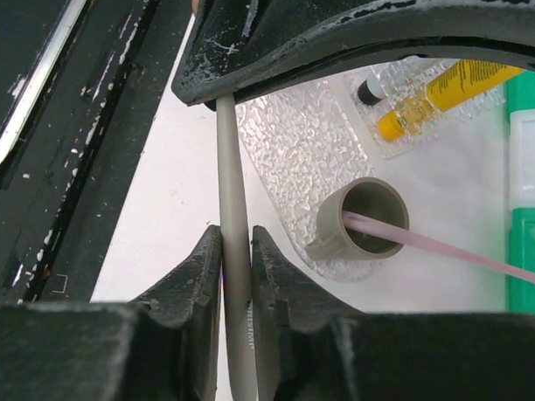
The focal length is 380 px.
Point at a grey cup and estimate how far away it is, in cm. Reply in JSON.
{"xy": [368, 197], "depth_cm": 32.0}
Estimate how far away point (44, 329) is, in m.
0.033
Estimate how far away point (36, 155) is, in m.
0.283
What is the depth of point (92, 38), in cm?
32.4
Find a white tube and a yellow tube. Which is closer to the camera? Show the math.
White tube: pixel (234, 224), depth ≈ 13.0 cm
Yellow tube: pixel (471, 77), depth ≈ 29.2 cm
Depths: 13.0 < 29.2
Closer: white tube
